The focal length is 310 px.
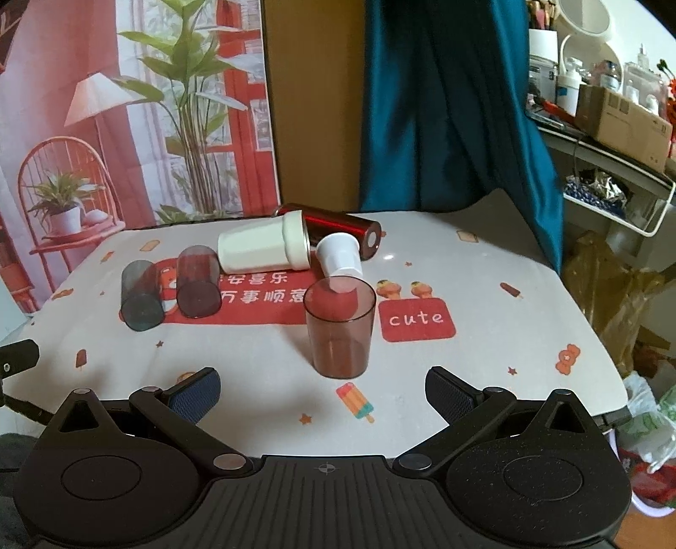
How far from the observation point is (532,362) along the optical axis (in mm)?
314

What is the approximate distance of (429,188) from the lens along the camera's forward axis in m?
0.598

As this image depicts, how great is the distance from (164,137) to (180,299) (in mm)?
572

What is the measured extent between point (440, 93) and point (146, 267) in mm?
548

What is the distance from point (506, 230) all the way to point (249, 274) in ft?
1.594

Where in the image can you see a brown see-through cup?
(340, 327)

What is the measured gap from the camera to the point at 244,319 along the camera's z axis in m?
0.407

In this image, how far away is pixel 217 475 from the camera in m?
0.053

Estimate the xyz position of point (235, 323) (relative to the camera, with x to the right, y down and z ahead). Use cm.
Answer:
(-12.0, 3.7, 40.2)

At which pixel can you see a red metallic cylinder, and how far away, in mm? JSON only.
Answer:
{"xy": [344, 226], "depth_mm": 480}

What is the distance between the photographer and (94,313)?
0.425m

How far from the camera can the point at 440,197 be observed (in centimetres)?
60.9

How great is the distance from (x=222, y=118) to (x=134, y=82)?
28.1 centimetres

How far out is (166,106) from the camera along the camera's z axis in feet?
2.064

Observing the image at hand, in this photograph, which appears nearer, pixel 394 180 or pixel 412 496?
pixel 412 496

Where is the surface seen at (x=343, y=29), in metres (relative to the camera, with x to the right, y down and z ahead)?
(0.033, -0.519, 0.453)

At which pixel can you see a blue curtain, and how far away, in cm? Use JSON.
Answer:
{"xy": [444, 105], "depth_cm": 44.2}

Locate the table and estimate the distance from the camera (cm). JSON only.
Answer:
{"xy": [485, 380], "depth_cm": 30.6}

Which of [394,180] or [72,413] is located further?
[394,180]

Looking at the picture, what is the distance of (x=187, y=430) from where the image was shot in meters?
0.067

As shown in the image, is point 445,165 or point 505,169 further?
point 445,165
